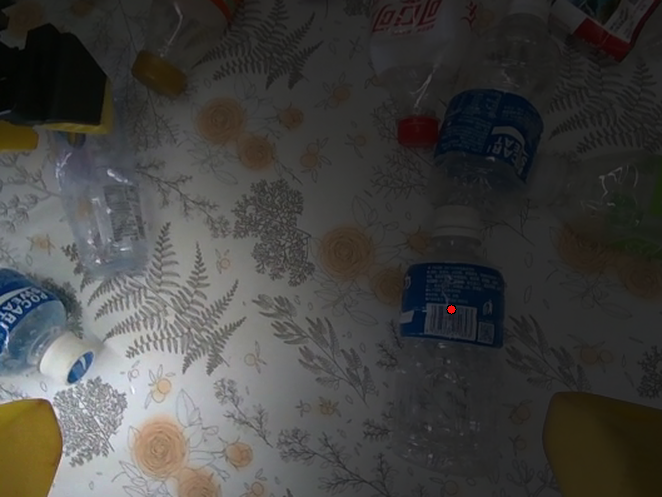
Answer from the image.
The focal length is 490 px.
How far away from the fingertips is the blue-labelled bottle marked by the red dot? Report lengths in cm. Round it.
21
